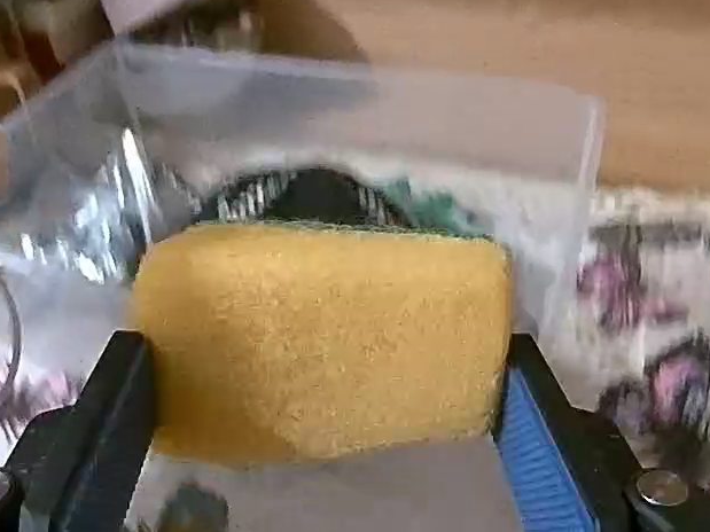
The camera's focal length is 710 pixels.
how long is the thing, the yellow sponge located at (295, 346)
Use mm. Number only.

57

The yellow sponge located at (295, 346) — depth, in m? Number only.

0.11

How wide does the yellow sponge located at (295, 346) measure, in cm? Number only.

4

